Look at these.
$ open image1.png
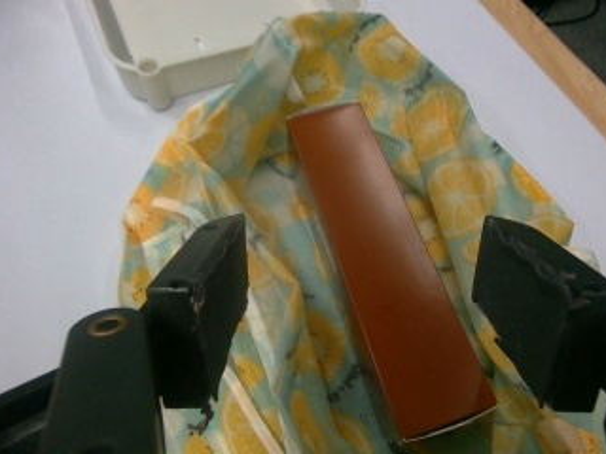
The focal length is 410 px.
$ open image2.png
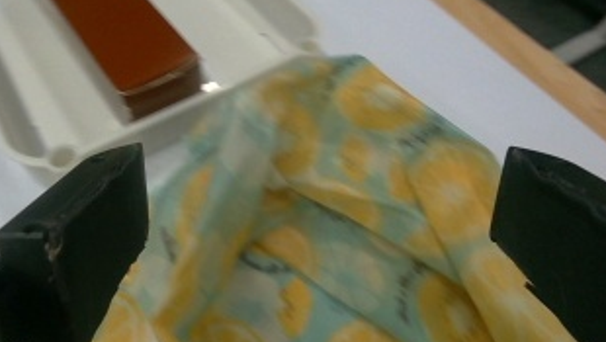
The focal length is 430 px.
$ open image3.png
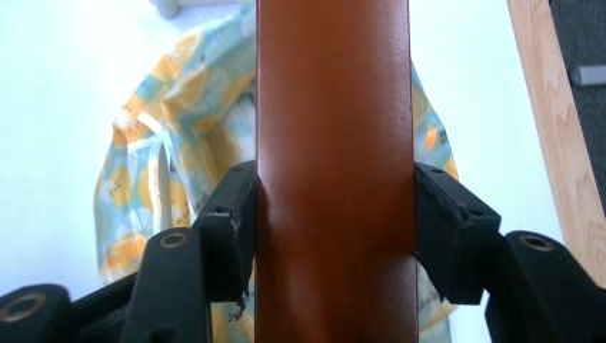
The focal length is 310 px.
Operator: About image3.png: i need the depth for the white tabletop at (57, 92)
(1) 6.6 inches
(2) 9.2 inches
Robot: 2
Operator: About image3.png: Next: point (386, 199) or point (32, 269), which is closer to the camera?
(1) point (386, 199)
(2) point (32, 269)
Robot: 1
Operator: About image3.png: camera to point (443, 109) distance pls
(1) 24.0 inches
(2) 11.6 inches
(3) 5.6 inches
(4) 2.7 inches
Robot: 2
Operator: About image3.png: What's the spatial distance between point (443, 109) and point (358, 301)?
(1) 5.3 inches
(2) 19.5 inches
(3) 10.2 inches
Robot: 3
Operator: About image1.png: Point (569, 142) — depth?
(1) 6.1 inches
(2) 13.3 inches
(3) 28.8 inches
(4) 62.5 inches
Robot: 2
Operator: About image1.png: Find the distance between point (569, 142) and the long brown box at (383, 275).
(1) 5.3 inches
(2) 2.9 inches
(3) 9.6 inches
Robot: 3
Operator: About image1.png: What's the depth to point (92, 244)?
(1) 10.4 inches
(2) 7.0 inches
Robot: 1
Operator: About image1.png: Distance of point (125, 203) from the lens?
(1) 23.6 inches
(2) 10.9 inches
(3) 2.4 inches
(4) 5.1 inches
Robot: 2
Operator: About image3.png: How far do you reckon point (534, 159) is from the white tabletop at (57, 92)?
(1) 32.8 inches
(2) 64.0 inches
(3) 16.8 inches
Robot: 3
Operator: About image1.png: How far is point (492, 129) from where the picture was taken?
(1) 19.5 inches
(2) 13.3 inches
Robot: 2
